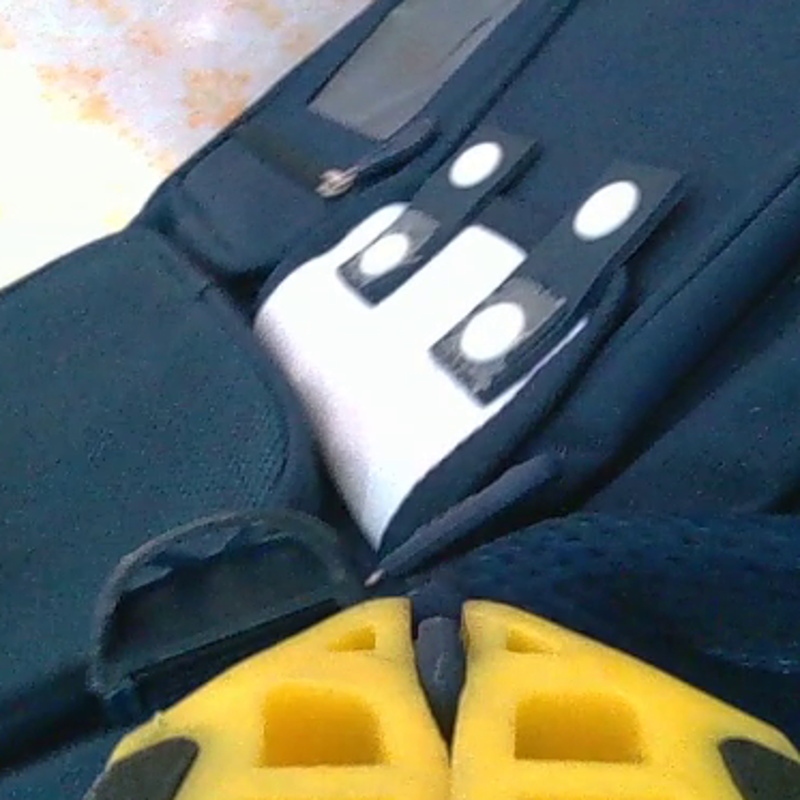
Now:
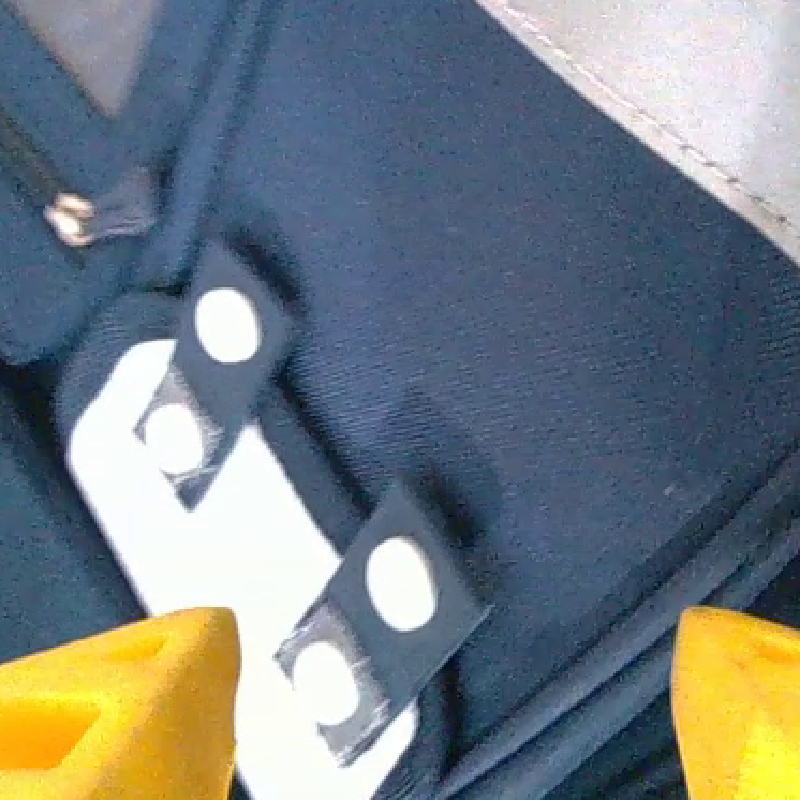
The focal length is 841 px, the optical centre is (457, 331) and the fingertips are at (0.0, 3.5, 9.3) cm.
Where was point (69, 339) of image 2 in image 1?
[301, 235]
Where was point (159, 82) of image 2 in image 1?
[448, 90]
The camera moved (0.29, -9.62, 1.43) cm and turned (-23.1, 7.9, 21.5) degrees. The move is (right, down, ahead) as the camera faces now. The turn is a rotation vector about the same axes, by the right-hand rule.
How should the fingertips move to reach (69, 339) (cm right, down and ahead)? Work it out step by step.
In image 1: (301, 235)
Lens distortion: small
Without the rotation = (301, 235) rotated by (23.1, -7.9, -21.5) degrees = (51, -46)
Shift in y = -46 − 339 = -385 px
Pixels from centre = -46 − 331 = -377 px
Depth = (focal length × move down − pixels from centre × move ahead) ÷ shift = (841 × (-9.62) − (-377) × 1.43) ÷ (-385) = (-8090.42 − (-539.11)) ÷ (-385) = -7551.31 ÷ (-385) = 19.6 cm
Right of the camera = (x − centre x) × depth ÷ focal length = (69 − 457) × 19.6 ÷ 841 = -9.0 cm
Down from the camera = (y − centre y) × depth ÷ focal length = (339 − 331) × 19.6 ÷ 841 = 0.2 cm
From the fingertips = (right, down, depth) − fingertips = (-9.0, 0.2, 19.6) − (0.0, 3.5, 9.3) = (-9.0, -3.3, 10.3) cm
Between the fingers? no
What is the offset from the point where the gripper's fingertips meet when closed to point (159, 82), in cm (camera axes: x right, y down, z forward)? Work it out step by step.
In image 1: (448, 90)
Lens distortion: small
Without the rotation = (448, 90) rotated by (23.1, -7.9, -21.5) degrees = (131, -301)
Shift in y = -301 − 82 = -383 px
Pixels from centre = -301 − 331 = -632 px
Depth = (focal length × move down − pixels from centre × move ahead) ÷ shift = (841 × (-9.62) − (-632) × 1.43) ÷ (-383) = (-8090.42 − (-903.76)) ÷ (-383) = -7186.66 ÷ (-383) = 18.8 cm
Right of the camera = (x − centre x) × depth ÷ focal length = (159 − 457) × 18.8 ÷ 841 = -6.7 cm
Down from the camera = (y − centre y) × depth ÷ focal length = (82 − 331) × 18.8 ÷ 841 = -5.6 cm
From the fingertips = (right, down, depth) − fingertips = (-6.7, -5.6, 18.8) − (0.0, 3.5, 9.3) = (-6.7, -9.1, 9.5) cm
Between the fingers? no
